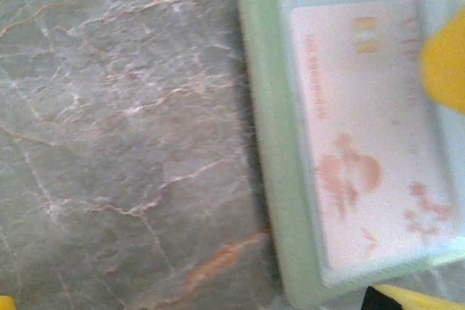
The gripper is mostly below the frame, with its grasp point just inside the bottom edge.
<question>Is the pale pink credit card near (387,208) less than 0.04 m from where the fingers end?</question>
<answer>no</answer>
